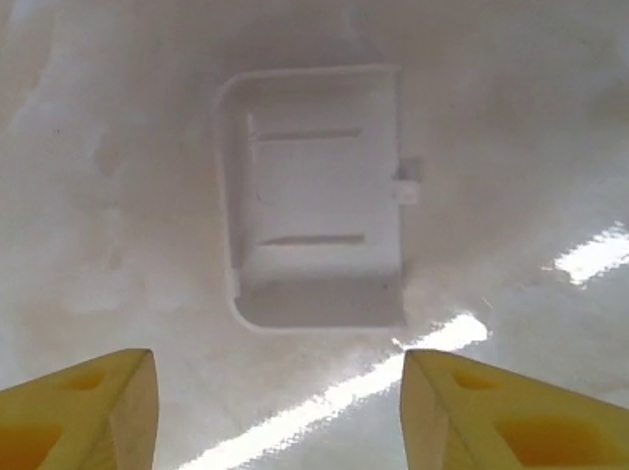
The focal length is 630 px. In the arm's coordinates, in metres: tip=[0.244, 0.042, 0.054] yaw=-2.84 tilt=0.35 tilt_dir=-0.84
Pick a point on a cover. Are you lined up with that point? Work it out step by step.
Cover: pixel (314, 202)
Going straight down, the gripper lands at: (309, 273)
Offset right in the picture ≈ 0.001 m
Offset up in the picture ≈ 0.016 m
Picture right, in the arm's axes = (cos(yaw), sin(yaw)) = (cos(-2.84), sin(-2.84)) = (-0.955, -0.297)
Picture up, in the arm's axes = (-sin(yaw), cos(yaw)) = (0.297, -0.955)
Move = offset right × picture right + offset up × picture up = 0.001 × (-0.955, -0.297) + 0.016 × (0.297, -0.955) = (0.004, -0.016) m
Target = tip + move = (0.244, 0.042) + (0.004, -0.016) = (0.248, 0.026) m
Length of the move = √(0.004² + (-0.016)²) = 0.016 m
Lined up (within 0.02 m)? 0.016 < 0.02, so yes
